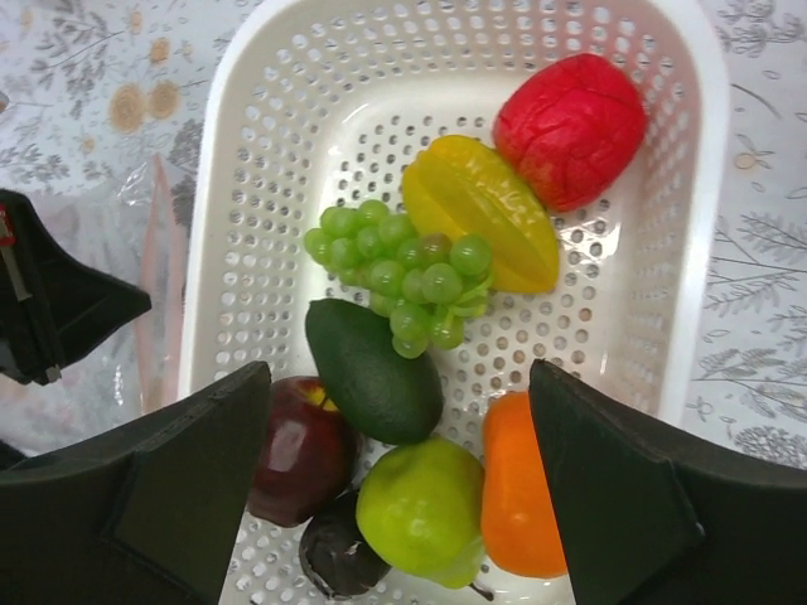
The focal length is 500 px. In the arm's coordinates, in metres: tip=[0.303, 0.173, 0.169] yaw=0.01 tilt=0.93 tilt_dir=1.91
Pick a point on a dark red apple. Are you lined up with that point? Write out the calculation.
Dark red apple: pixel (309, 453)
Going straight down, the gripper lands at: (505, 338)
Offset right in the image ≈ -0.092 m
Offset up in the image ≈ -0.061 m
Image right, in the arm's axes = (cos(yaw), sin(yaw)) = (cos(0.01), sin(0.01)) = (1.000, 0.010)
Image up, in the arm's axes = (-sin(yaw), cos(yaw)) = (-0.010, 1.000)
Move = offset right × image right + offset up × image up = -0.092 × (1.000, 0.010) + (-0.061) × (-0.010, 1.000) = (-0.091, -0.062) m
Target = tip + move = (0.303, 0.173) + (-0.091, -0.062) = (0.212, 0.111) m
Distance to move = √((-0.091)² + (-0.062)²) = 0.110 m
Lined up (within 0.02 m)? 0.110 ≥ 0.02, so no
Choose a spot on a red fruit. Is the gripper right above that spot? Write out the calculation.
Red fruit: pixel (570, 129)
Going straight down, the gripper lands at: (505, 338)
Offset right in the image ≈ 0.042 m
Offset up in the image ≈ 0.094 m
Image right, in the arm's axes = (cos(yaw), sin(yaw)) = (cos(0.01), sin(0.01)) = (1.000, 0.010)
Image up, in the arm's axes = (-sin(yaw), cos(yaw)) = (-0.010, 1.000)
Move = offset right × image right + offset up × image up = 0.042 × (1.000, 0.010) + 0.094 × (-0.010, 1.000) = (0.041, 0.094) m
Target = tip + move = (0.303, 0.173) + (0.041, 0.094) = (0.344, 0.267) m
Distance to move = √(0.041² + 0.094²) = 0.103 m
Lined up (within 0.02 m)? 0.103 ≥ 0.02, so no
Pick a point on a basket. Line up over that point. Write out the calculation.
Basket: pixel (332, 91)
Going straight down, the gripper lands at: (505, 338)
Offset right in the image ≈ -0.100 m
Offset up in the image ≈ 0.148 m
Image right, in the arm's axes = (cos(yaw), sin(yaw)) = (cos(0.01), sin(0.01)) = (1.000, 0.010)
Image up, in the arm's axes = (-sin(yaw), cos(yaw)) = (-0.010, 1.000)
Move = offset right × image right + offset up × image up = -0.100 × (1.000, 0.010) + 0.148 × (-0.010, 1.000) = (-0.101, 0.147) m
Target = tip + move = (0.303, 0.173) + (-0.101, 0.147) = (0.202, 0.320) m
Distance to move = √((-0.101)² + 0.147²) = 0.178 m
Already lined up (within 0.02 m)? 0.178 ≥ 0.02, so no
